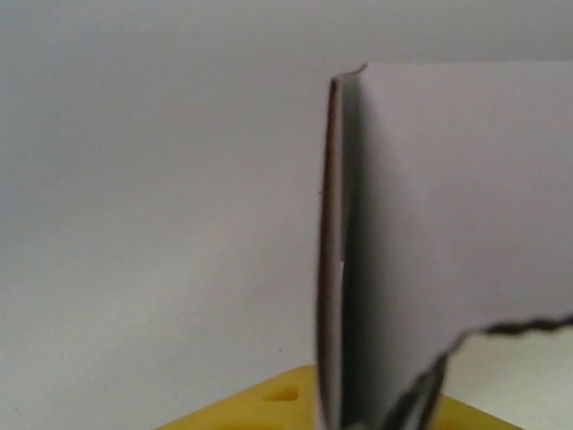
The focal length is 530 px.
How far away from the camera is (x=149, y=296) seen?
0.652 ft

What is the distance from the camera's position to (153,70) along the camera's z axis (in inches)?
7.14

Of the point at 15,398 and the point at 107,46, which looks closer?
the point at 107,46

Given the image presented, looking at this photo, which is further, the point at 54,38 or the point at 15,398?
the point at 15,398

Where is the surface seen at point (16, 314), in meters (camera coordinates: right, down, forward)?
(-0.101, 0.037, 0.208)

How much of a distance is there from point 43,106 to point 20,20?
2.9 centimetres

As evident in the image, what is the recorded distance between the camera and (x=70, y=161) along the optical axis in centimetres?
19.2

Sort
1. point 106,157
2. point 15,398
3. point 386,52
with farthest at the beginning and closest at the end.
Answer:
1. point 15,398
2. point 106,157
3. point 386,52

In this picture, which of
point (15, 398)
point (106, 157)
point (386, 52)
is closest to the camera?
point (386, 52)

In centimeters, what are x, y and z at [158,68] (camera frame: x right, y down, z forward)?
(-4.3, -5.0, 18.1)

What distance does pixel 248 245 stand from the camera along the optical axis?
0.190 metres

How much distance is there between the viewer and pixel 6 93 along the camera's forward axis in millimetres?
190

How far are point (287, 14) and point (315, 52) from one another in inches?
0.61

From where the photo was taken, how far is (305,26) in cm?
17.1

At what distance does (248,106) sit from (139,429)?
0.131 metres

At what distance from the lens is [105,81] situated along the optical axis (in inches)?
7.27

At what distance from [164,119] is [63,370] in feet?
0.343

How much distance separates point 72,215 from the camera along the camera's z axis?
0.644ft

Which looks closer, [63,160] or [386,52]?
[386,52]

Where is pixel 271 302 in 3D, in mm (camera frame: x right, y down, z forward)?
(-5, 31, 193)

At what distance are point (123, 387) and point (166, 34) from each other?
5.19 inches

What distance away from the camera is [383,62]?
0.558 ft

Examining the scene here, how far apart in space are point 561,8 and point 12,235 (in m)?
0.206
